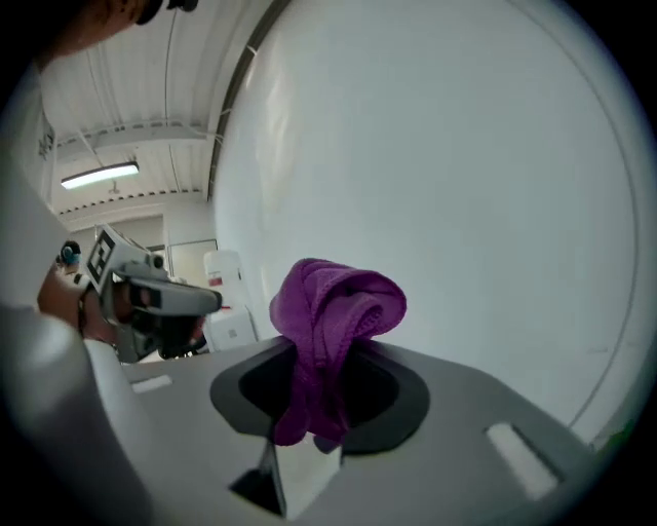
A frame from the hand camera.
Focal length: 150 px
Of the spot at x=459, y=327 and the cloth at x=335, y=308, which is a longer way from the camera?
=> spot at x=459, y=327
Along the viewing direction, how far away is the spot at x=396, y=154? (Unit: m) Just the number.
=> 0.203
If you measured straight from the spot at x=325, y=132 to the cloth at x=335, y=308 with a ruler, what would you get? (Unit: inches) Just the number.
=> 14.7
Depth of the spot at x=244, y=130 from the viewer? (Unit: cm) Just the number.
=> 71.3
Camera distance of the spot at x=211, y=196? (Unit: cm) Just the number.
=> 291.8
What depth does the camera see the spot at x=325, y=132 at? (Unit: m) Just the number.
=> 0.289
